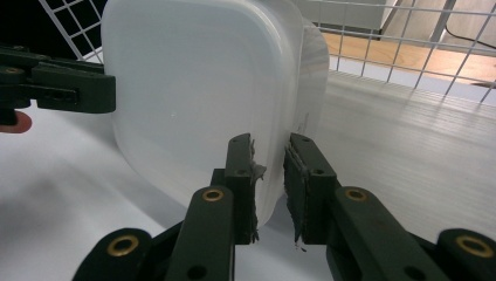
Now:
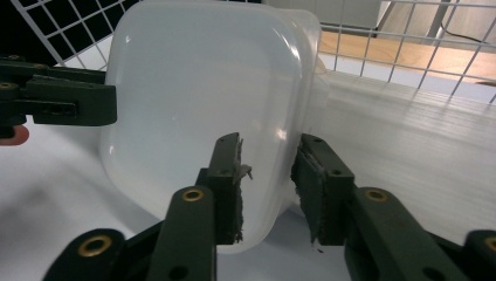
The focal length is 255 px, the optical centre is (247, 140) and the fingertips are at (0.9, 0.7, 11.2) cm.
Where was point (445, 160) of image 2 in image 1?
[437, 154]
